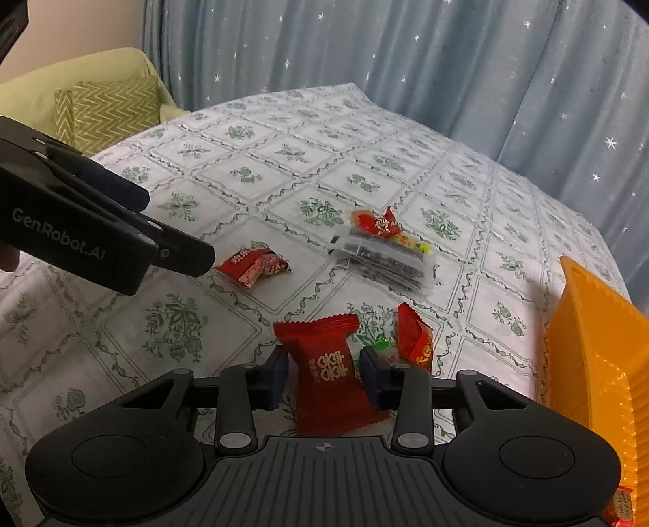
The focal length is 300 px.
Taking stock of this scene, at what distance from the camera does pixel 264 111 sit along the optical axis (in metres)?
0.476

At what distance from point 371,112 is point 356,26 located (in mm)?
303

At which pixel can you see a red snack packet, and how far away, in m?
(329, 371), 0.140 m

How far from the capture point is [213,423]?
136 mm

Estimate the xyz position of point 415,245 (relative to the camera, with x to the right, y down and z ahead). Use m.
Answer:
(0.084, -0.033, 0.268)

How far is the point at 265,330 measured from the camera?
0.189 meters

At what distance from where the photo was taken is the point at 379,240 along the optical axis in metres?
0.243

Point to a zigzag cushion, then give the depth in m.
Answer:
(109, 109), 0.715 m

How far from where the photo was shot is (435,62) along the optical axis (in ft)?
1.947

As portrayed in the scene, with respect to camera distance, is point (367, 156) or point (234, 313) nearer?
point (234, 313)

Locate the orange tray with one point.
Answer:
(596, 348)

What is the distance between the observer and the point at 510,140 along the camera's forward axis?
57.7cm

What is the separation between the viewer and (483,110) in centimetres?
56.5

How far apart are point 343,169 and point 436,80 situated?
21.73 inches

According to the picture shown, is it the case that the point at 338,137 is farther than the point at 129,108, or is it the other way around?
the point at 129,108

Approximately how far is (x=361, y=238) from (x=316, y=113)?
400mm

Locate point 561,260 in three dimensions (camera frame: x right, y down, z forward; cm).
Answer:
(21.6, -1.9, 21.4)

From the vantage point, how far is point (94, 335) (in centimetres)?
15.5

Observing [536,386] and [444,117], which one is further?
[444,117]

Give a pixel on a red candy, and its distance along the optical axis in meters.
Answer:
[379,222], 0.262 meters

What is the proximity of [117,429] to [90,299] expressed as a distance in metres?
0.171
